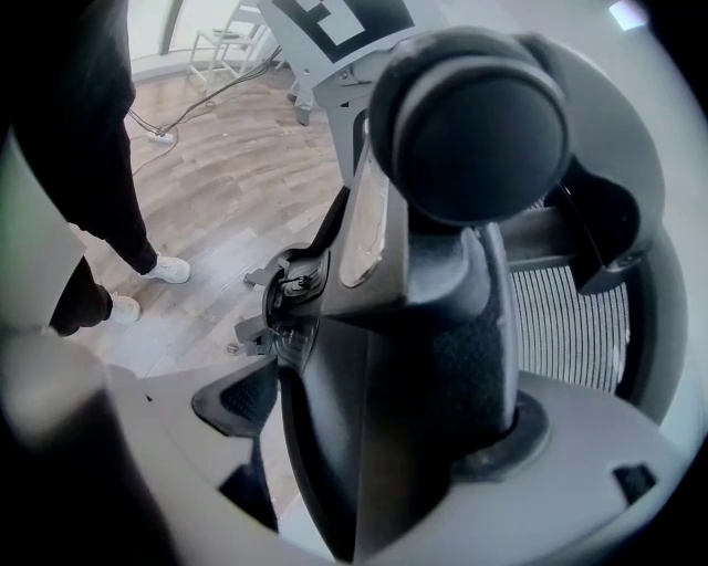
Which object has the greater depth, the surface at (335, 185) or the surface at (301, 201)?
a. the surface at (301, 201)
b. the surface at (335, 185)
-> b
Estimate the real-world distance between the surface at (257, 154) and the surface at (301, 201).
a. 0.479 metres
b. 0.748 metres
c. 0.307 metres
d. 1.169 metres
-> a
Depth estimate for the surface at (232, 312), please.
a. 0.749 metres
b. 0.190 metres
c. 0.300 metres
d. 0.474 metres
-> a
The surface at (330, 164) and the surface at (273, 187): which of them is farther from the lens?
a. the surface at (330, 164)
b. the surface at (273, 187)
-> a
I need to know which is nearer the camera, the surface at (281, 143) or the surface at (257, 154).
a. the surface at (257, 154)
b. the surface at (281, 143)
-> a
What is the Euclidean distance between the surface at (232, 312) and the surface at (281, 143)?
a. 1.289 metres
b. 1.979 metres
-> a
